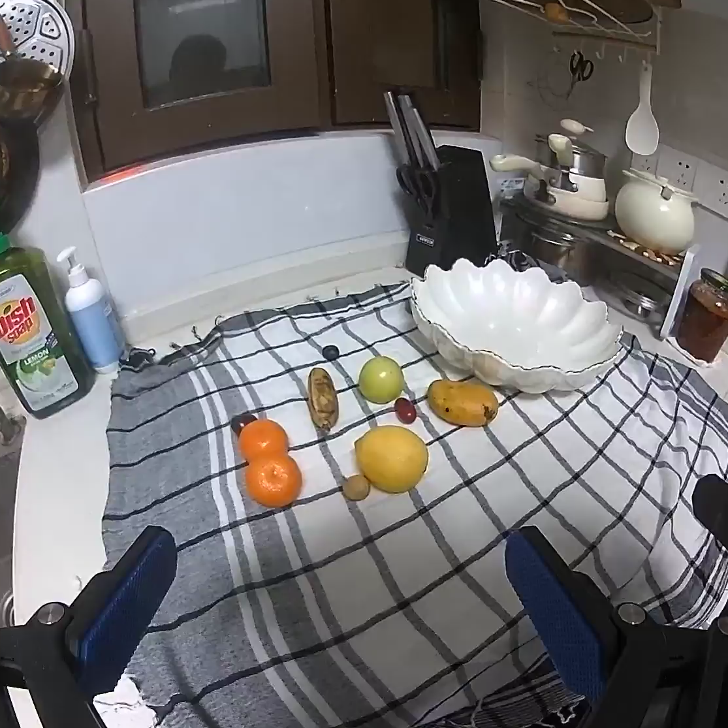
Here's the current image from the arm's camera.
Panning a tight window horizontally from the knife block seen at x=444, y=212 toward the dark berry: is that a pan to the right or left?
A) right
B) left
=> B) left
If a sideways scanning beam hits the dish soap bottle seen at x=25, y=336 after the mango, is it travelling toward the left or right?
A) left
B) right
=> A) left
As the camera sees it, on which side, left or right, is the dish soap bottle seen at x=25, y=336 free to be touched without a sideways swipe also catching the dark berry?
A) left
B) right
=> A) left
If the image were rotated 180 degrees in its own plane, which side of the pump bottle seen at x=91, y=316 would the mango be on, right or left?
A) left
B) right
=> A) left
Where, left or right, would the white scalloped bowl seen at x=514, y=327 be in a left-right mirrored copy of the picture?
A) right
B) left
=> B) left
